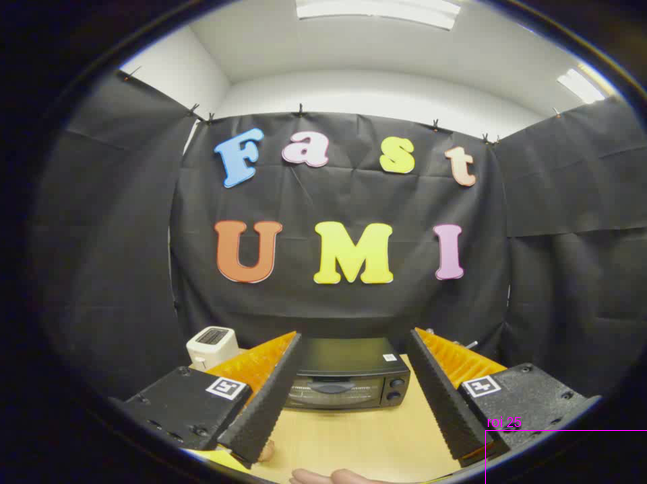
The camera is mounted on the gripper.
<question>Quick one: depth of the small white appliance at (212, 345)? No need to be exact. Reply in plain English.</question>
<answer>Relative to the camera, the small white appliance at (212, 345) sits at a depth of 56 centimeters.</answer>
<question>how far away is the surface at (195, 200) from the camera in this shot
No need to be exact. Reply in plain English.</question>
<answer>The camera is separated from the surface at (195, 200) by 100 centimeters.</answer>
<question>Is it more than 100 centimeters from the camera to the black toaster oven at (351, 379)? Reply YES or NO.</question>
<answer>NO</answer>
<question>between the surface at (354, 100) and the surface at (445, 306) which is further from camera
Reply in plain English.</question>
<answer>Of the surface at (354, 100) and the surface at (445, 306), the one with the larger depth is the surface at (354, 100).</answer>
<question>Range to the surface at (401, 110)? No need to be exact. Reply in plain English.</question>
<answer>From the lens, the surface at (401, 110) is about 120 centimeters away.</answer>
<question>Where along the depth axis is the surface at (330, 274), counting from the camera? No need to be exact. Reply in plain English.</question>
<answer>The surface at (330, 274) lies at roughly 94 centimeters from the camera.</answer>
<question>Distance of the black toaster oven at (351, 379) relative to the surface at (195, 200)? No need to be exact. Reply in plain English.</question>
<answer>distance from the surface at (195, 200) to the black toaster oven at (351, 379) is roughly 112 centimeters</answer>
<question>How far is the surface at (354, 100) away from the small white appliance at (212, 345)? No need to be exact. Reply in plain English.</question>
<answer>Straight-line distance, the surface at (354, 100) to the small white appliance at (212, 345): 173 centimeters.</answer>
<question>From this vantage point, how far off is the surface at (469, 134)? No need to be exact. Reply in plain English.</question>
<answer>The z-distance from the camera to the surface at (469, 134) is 114 centimeters.</answer>
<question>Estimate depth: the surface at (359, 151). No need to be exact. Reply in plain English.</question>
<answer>In camera coordinates, the surface at (359, 151) has a depth of 109 centimeters.</answer>
